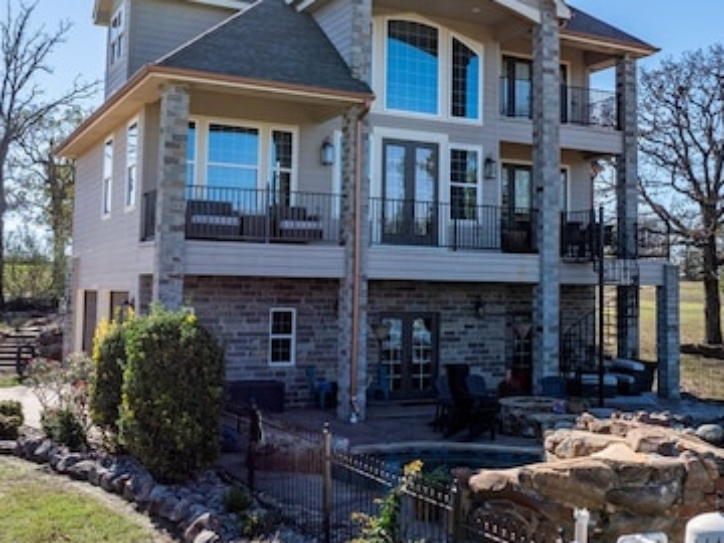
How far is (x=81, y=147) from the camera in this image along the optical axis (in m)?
23.2

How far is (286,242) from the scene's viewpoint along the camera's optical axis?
1668cm

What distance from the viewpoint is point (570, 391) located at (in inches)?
728

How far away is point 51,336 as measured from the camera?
86.5 ft

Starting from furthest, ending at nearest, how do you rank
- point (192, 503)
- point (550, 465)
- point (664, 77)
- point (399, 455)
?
point (664, 77) > point (399, 455) > point (192, 503) > point (550, 465)

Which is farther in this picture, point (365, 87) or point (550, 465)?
point (365, 87)

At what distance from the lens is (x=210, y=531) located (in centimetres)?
879

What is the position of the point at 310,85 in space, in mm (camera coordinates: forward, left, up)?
(15224, 1001, 3643)

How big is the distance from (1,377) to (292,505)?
54.9 ft

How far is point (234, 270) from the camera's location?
1518 centimetres

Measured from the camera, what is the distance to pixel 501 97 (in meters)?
20.2

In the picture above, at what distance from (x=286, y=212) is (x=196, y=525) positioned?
9.08m

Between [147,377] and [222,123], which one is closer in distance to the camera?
[147,377]

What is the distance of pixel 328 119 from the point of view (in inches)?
698

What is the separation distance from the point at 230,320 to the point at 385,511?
35.6 ft

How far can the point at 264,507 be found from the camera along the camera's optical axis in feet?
31.8

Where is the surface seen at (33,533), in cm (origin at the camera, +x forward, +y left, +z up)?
(907, 365, -290)

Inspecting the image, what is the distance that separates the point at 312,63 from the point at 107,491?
933 cm

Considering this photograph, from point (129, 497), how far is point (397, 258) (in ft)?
25.7

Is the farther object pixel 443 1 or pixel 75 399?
pixel 443 1

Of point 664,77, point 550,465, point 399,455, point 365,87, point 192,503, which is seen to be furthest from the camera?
point 664,77

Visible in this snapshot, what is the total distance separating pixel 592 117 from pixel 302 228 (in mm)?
9610

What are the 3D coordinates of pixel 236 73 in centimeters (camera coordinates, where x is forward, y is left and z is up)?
(1479, 238, 376)
